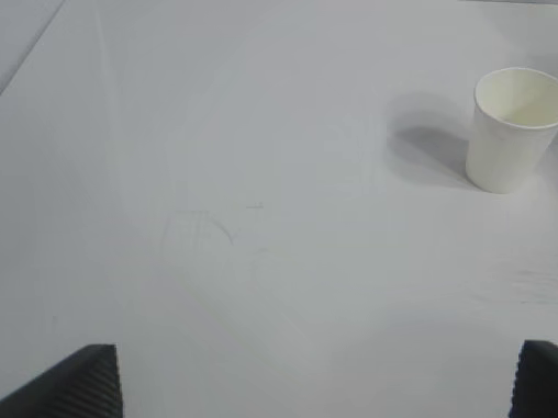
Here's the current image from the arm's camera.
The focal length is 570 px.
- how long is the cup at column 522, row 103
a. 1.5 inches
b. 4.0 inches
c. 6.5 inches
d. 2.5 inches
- b
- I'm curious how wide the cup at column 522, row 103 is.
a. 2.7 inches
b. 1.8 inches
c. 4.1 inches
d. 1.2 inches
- a
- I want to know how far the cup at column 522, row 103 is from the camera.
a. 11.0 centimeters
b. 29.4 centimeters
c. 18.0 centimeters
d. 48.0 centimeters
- d
